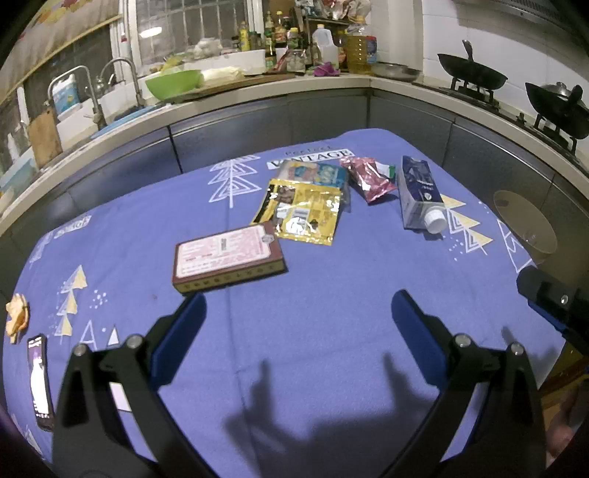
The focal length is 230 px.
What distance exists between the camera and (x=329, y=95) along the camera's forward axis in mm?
701

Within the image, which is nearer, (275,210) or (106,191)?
(275,210)

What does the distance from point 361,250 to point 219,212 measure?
0.205 metres

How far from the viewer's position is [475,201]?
0.980 feet

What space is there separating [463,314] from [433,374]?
0.175 metres

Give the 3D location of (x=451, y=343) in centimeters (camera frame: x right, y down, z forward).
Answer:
(5.7, 4.2, 6.3)

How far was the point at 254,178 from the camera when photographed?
0.380 meters

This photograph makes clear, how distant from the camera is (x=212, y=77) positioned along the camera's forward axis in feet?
2.376

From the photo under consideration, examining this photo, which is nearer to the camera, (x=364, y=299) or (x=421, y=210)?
(x=364, y=299)

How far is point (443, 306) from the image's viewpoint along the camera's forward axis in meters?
0.194

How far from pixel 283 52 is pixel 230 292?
1167 mm

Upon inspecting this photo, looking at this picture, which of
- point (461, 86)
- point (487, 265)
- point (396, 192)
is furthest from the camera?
point (461, 86)

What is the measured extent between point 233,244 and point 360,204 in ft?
0.600

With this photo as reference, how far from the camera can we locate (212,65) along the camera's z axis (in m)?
0.813

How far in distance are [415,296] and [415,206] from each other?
0.345ft

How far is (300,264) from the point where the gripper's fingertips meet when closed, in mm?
115

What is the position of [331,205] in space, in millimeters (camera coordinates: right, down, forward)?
(43, -35, 286)

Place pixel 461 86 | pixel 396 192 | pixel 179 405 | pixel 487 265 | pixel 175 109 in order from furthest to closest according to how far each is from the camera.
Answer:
pixel 461 86 > pixel 175 109 > pixel 396 192 > pixel 487 265 > pixel 179 405

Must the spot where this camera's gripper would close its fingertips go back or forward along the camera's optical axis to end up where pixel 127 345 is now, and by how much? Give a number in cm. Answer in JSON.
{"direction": "back", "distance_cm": 7.2}

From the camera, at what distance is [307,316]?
7.99 inches

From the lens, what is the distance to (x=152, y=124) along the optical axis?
464 mm

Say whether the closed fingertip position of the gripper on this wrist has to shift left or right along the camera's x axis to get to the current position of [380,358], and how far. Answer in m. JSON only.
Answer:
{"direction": "right", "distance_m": 0.073}

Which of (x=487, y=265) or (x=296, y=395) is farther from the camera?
(x=487, y=265)

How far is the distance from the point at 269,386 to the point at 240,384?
0.025 metres

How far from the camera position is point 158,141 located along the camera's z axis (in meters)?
0.505

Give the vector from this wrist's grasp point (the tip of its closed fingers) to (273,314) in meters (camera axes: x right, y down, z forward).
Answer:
(-0.024, 0.043, 0.075)

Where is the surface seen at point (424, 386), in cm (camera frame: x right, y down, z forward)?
(11.1, 13.5, 14.3)
